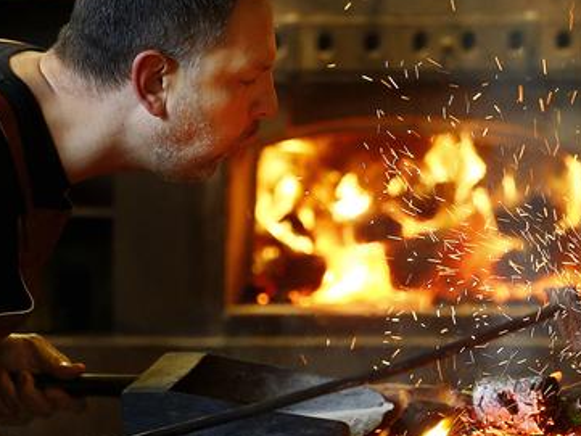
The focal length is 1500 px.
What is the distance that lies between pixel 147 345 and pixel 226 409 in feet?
7.36

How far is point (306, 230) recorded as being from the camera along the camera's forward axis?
483cm

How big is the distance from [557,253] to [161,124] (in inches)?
105

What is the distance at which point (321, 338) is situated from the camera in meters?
4.71

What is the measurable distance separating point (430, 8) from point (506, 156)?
532 millimetres

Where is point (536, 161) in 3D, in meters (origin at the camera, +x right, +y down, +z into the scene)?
(0.78, -0.18, 4.79)

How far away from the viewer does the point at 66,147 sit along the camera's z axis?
8.31ft

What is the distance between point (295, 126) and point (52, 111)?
2309 millimetres

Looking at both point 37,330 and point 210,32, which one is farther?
point 37,330

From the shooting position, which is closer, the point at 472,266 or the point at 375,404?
the point at 375,404

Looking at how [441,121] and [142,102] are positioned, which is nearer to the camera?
[142,102]

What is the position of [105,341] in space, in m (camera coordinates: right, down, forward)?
(-0.58, 0.39, 4.72)

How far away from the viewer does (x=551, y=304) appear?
9.05ft

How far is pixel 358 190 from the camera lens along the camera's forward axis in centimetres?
483

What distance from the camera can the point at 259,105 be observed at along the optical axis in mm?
2599

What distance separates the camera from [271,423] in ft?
8.05

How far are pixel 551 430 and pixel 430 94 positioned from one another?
6.79 feet

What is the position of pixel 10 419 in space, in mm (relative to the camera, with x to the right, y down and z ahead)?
(-530, 381, 2833)

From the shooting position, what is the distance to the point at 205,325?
479 centimetres

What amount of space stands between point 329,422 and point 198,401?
22cm

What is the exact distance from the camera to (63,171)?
2.55m
